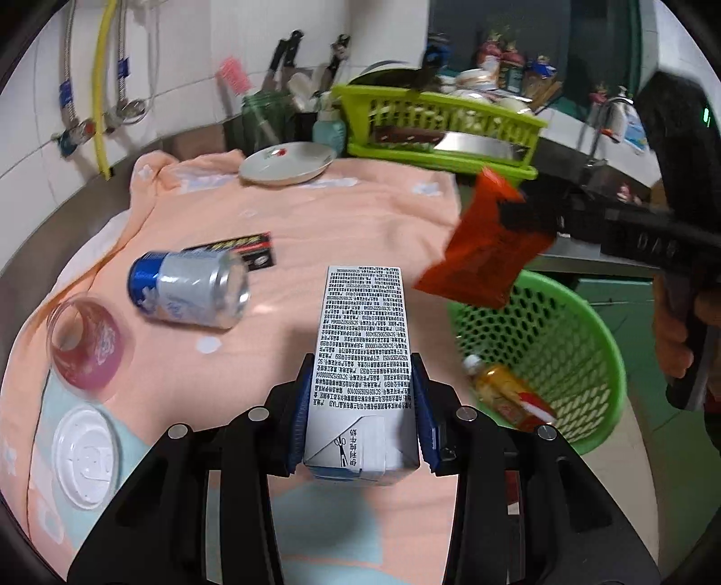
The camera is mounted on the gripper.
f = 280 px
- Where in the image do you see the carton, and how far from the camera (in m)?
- (x=363, y=356), 0.110 m
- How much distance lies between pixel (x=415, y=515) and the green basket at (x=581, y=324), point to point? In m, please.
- Around 0.364 m
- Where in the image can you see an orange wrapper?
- (x=485, y=252)
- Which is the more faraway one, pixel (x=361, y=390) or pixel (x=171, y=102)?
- Pixel (x=171, y=102)
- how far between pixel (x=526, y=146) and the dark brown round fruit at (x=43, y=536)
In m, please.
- I can't spot any dark brown round fruit.
